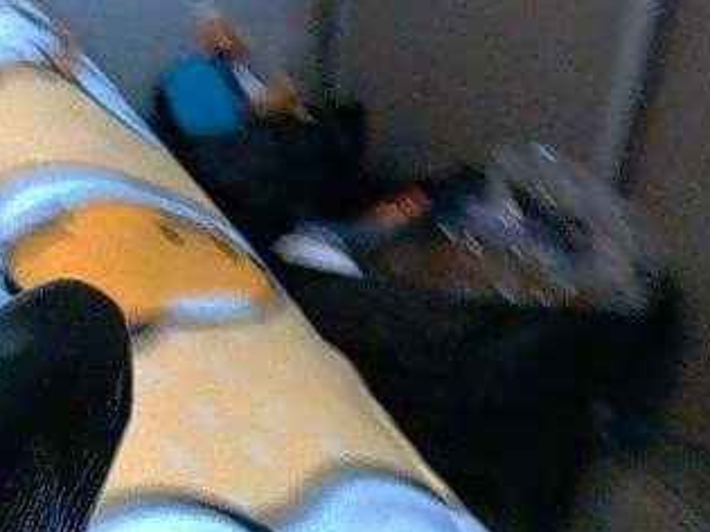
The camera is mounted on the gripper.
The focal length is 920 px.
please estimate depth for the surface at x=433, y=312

895 mm, roughly.

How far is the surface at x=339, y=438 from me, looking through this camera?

That's 354 mm.

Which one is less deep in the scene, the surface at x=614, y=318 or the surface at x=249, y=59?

The surface at x=614, y=318, by the look of it.

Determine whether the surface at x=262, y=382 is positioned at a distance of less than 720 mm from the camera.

yes

